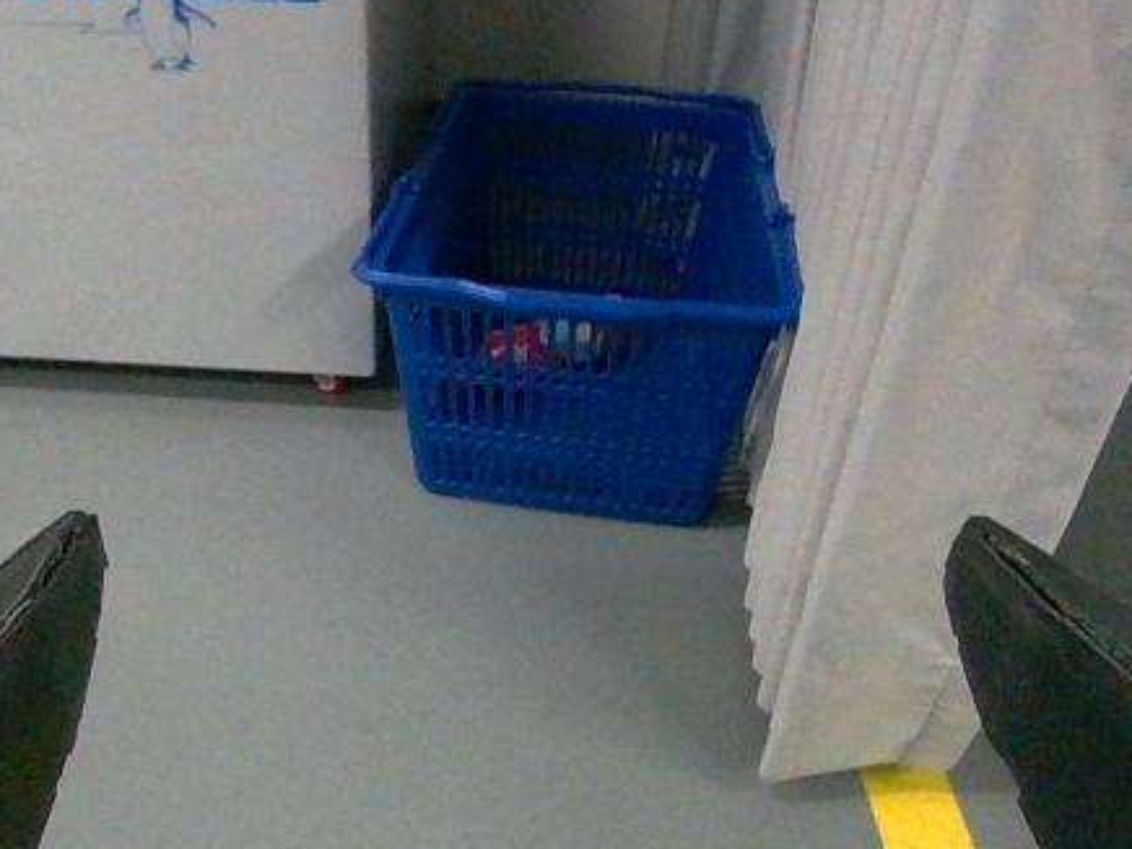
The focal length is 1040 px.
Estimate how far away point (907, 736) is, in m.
0.62
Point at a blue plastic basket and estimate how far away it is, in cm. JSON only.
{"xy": [582, 268], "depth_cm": 111.2}
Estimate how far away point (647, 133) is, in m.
1.03
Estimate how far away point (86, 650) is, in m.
0.10
